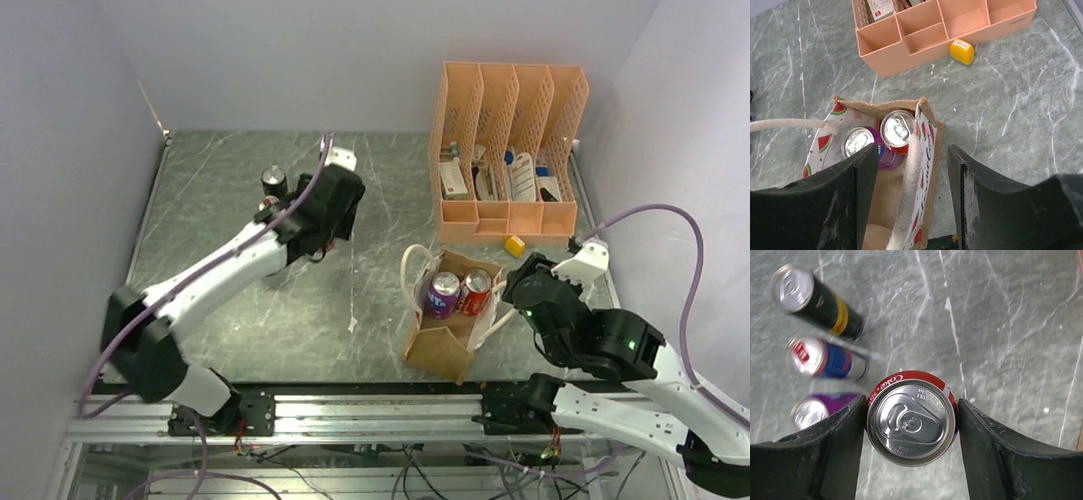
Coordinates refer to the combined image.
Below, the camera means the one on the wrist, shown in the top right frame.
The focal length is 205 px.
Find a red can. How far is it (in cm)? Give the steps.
Location: (898, 127)
Endpoints: (890, 149), (902, 110)
Size in the image = √((902 − 890)² + (149 − 110)²) = 41 px
Real size ≈ 5.9 cm
Distance from the camera = focal length × real size / size in the image = 205 × 5.9 / 41 = 29.5 cm
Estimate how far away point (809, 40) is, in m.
0.542
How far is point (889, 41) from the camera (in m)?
0.424
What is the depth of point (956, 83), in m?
0.406
